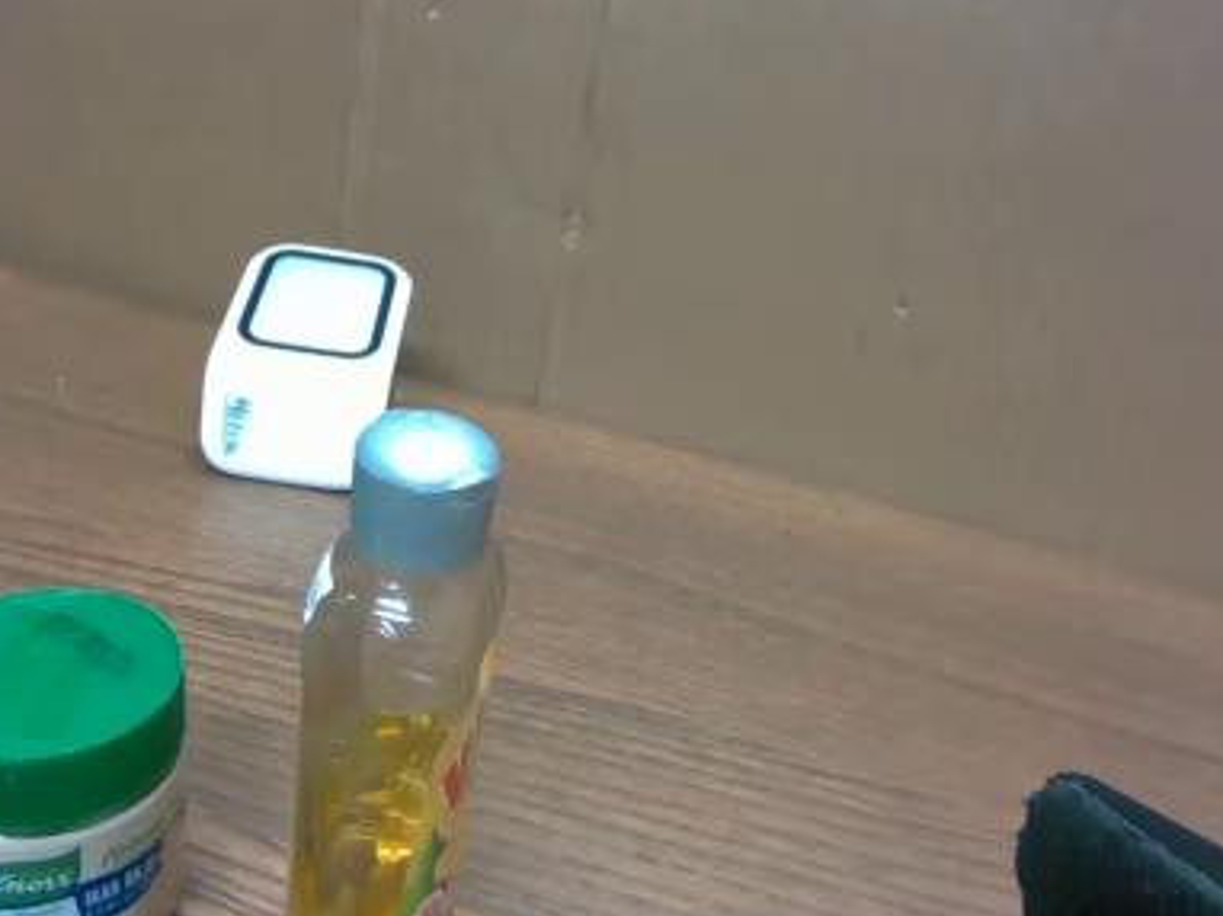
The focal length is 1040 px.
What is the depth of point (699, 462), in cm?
62.3
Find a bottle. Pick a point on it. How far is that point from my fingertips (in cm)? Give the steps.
Where the fingertips would meet: at (522, 821), depth ≈ 9.5 cm
Bottle: at (411, 584), depth ≈ 21.7 cm
Forward = object depth − fingertip depth = 21.7 − 9.5 = 12.2 cm
Right of the fingertips ≈ -2.3 cm
Down from the fingertips ≈ -0.5 cm
Total distance = √(forward² + right² + down²) = √(12.2² + (-2.3)² + (-0.5)²) = 12.4 cm
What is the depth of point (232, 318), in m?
0.524
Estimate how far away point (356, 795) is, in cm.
23.3
